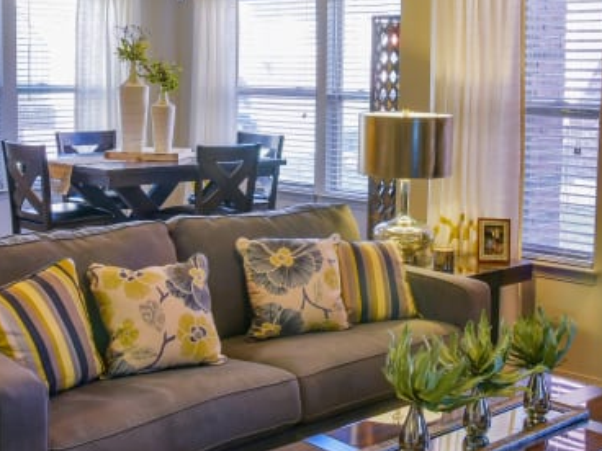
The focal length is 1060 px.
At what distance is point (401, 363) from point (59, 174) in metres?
4.12

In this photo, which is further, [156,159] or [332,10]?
[332,10]

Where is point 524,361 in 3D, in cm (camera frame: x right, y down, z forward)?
(65, 40, 308)

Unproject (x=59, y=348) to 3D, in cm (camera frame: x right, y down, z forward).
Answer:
(-72, 37, 322)

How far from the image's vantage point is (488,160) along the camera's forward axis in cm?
525

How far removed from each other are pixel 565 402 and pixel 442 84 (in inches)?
99.1

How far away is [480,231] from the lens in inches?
196

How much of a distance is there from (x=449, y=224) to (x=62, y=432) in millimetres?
2954

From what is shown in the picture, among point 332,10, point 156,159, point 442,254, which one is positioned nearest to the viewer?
point 442,254

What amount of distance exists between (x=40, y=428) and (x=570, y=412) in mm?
1519

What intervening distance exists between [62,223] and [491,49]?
107 inches

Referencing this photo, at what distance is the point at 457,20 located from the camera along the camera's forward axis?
17.5ft

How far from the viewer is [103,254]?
12.1 ft

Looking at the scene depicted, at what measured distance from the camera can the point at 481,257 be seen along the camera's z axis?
494 centimetres

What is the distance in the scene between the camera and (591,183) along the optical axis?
4.97 m

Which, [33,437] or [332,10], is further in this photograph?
[332,10]

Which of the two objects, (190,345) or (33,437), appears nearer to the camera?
(33,437)

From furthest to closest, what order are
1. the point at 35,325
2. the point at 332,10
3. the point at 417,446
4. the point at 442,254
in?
1. the point at 332,10
2. the point at 442,254
3. the point at 35,325
4. the point at 417,446

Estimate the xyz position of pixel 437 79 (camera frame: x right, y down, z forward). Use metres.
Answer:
(0.70, -0.75, 5.44)

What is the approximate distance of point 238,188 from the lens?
21.2 ft

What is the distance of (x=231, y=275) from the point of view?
13.2 ft

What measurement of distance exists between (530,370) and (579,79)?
230cm

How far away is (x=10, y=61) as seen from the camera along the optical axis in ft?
26.3
